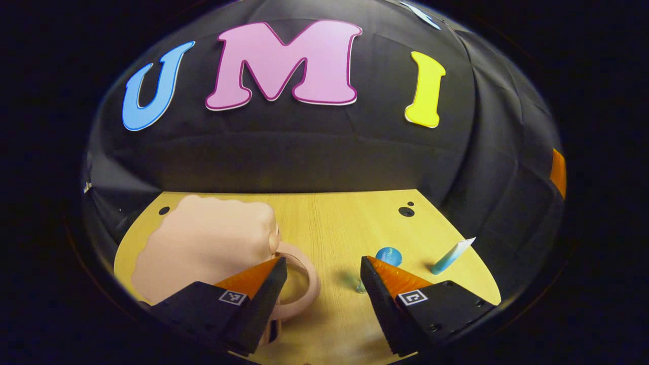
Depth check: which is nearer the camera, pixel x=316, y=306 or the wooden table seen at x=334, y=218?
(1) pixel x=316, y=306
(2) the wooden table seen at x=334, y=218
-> (1)
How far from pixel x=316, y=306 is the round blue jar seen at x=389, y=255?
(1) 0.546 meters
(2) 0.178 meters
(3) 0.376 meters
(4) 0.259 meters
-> (2)
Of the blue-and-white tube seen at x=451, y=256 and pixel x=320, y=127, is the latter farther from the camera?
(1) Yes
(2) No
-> (1)
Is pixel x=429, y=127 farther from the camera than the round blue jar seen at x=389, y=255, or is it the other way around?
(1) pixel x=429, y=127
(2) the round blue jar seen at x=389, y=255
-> (1)
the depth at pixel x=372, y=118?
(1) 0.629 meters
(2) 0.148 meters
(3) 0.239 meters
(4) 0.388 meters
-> (4)
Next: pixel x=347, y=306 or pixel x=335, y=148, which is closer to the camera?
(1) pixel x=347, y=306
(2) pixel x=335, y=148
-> (1)
